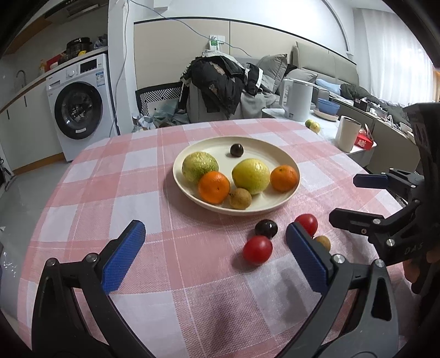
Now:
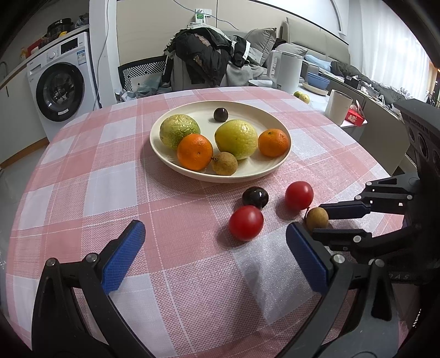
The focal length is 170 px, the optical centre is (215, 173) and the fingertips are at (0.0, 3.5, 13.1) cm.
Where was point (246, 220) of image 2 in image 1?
[258, 247]
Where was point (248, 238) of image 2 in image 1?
[259, 263]
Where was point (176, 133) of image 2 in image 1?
[198, 170]
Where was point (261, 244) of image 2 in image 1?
[270, 268]
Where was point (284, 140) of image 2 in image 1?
[293, 175]
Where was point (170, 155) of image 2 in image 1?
[191, 188]
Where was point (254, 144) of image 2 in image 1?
[267, 180]
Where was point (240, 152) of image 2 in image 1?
[254, 188]
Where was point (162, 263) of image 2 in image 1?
[183, 282]
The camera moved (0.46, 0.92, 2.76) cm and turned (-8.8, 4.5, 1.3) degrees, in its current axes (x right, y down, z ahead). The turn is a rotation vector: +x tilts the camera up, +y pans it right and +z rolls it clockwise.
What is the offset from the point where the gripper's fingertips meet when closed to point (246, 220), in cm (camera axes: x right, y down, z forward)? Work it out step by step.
Match in image 1: (258, 247)
Lens distortion: small
With the camera's turn undone = (258, 247) rotated by (8.8, -4.5, -1.3) degrees = (243, 216)
Disparity in y = 216 - 220 = -4 px, too small to triangulate
Estimated depth ≈ 12.9 cm
Right of the camera ≈ 2.5 cm
Down from the camera ≈ 3.7 cm
From the fingertips = (right, down, depth) - fingertips = (2.5, 3.7, 12.9) - (0.0, 3.5, 13.1) = (2.5, 0.2, -0.2) cm
Would closing now pinch that exact spot? maybe
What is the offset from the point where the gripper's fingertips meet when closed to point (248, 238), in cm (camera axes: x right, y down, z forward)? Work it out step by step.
Match in image 1: (259, 263)
Lens distortion: too large to triangulate
Estimated depth ≈ 13.2 cm
Right of the camera ≈ 2.8 cm
Down from the camera ≈ 5.4 cm
From the fingertips = (right, down, depth) - fingertips = (2.8, 5.4, 13.2) - (0.0, 3.5, 13.1) = (2.8, 1.9, 0.1) cm
Would closing now pinch that exact spot? no
